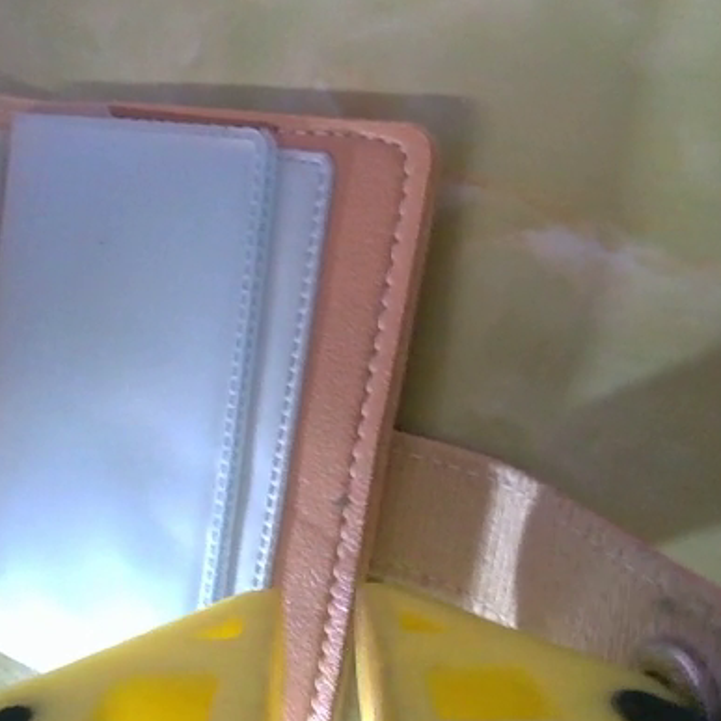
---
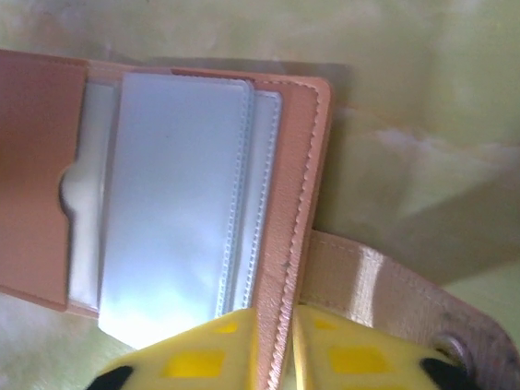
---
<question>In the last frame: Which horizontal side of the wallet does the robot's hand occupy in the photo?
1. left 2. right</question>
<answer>2. right</answer>
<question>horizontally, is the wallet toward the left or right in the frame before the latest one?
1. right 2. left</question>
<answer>2. left</answer>
